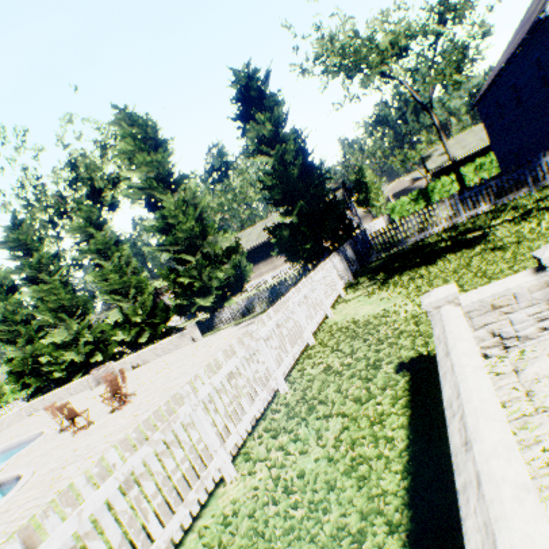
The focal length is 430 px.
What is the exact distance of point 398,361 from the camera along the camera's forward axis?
6655 millimetres

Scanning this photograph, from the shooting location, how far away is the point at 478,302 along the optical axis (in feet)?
17.1

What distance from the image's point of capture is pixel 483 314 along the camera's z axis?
5.22 metres

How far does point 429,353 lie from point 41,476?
385 inches

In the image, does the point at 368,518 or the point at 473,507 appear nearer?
the point at 473,507

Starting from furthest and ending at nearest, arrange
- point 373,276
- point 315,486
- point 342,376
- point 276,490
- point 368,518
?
1. point 373,276
2. point 342,376
3. point 276,490
4. point 315,486
5. point 368,518

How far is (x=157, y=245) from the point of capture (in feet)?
89.7

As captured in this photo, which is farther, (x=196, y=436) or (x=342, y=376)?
(x=342, y=376)

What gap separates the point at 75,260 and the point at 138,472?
40697mm

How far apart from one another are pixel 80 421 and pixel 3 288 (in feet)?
64.4

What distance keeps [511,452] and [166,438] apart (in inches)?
144

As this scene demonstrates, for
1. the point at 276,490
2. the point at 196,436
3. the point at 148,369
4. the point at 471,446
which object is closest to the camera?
the point at 471,446

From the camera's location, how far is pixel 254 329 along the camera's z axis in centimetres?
776

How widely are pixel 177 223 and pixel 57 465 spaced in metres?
17.4

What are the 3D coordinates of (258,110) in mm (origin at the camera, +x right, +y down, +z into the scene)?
(-851, -8738, 25127)

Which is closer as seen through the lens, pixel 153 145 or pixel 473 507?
pixel 473 507

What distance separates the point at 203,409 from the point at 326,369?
3.06 meters

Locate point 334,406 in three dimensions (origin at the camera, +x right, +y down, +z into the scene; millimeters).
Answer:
(891, 1976, 6203)

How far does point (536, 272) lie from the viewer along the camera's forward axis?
198 inches

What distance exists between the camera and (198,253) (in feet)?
85.2

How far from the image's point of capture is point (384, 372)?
21.3 feet

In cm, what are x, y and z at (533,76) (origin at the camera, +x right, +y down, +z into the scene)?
(1212, -906, 2169)

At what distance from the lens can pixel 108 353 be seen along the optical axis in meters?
29.2
